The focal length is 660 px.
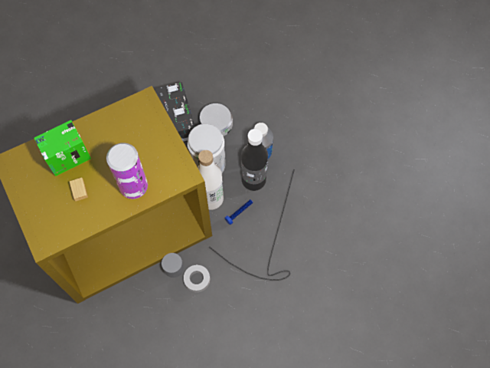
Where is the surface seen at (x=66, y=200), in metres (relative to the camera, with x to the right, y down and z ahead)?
(-0.332, 0.031, 1.225)

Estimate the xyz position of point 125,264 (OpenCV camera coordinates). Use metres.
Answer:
(-0.271, 0.184, 1.491)

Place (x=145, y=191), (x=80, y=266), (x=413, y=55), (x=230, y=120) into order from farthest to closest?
(x=413, y=55)
(x=230, y=120)
(x=80, y=266)
(x=145, y=191)

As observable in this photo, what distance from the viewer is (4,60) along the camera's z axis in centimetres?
172.9

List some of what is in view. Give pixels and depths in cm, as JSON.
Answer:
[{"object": "box", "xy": [177, 108], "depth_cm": 159.9}]

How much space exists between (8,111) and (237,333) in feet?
2.655

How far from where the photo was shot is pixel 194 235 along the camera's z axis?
1.519m

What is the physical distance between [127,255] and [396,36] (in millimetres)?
914

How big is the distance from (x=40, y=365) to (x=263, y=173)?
64.6cm

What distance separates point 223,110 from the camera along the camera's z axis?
163.0 centimetres

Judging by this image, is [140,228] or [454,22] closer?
[140,228]

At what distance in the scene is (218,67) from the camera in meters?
1.720

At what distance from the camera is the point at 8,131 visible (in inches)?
64.78

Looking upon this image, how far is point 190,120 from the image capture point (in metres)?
1.586

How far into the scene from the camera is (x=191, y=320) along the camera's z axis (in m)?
1.459

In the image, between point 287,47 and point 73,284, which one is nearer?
point 73,284

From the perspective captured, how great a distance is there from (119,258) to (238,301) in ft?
0.944

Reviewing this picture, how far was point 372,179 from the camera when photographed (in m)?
1.596
